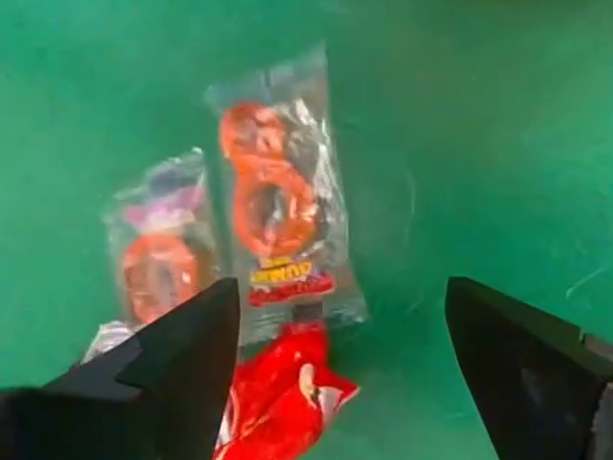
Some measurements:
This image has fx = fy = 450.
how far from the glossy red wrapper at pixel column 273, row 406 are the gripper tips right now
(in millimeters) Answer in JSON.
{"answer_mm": 34}
